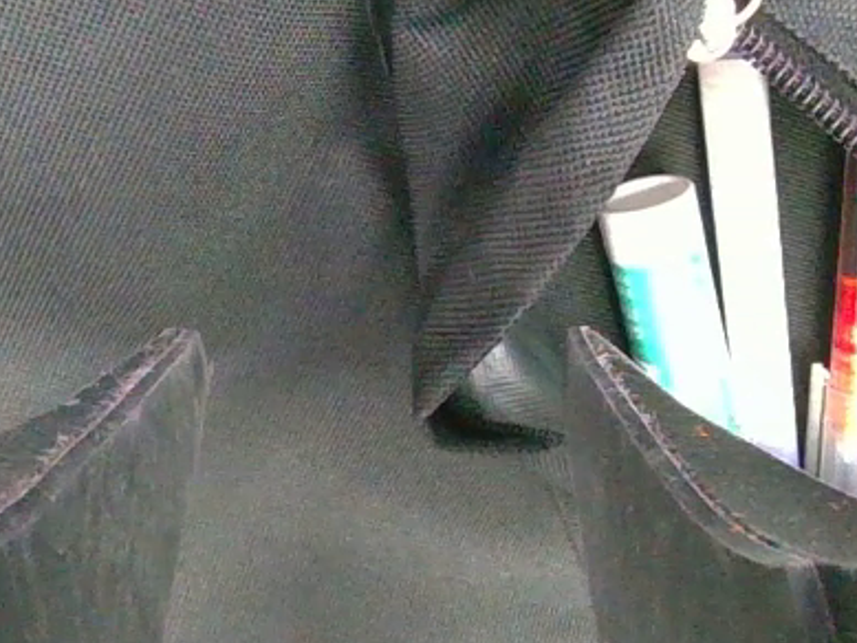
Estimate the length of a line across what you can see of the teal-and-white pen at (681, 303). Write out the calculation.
Actual size ≈ 1.9 cm
Endpoints: (621, 315), (716, 297)
Size in the image = √((716 − 621)² + (315 − 297)²) = 97 px
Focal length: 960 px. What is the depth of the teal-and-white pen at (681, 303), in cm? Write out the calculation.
Depth = focal length × actual size ÷ size in the image = 960 × 1.9 ÷ 97 = 18.8 cm
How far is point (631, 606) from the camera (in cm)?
9.9
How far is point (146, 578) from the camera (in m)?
0.114
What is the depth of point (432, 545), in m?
0.217
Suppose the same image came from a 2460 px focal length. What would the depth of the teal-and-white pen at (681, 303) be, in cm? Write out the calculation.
Depth = focal length × actual size ÷ size in the image = 2460 × 1.9 ÷ 97 = 48.2 cm
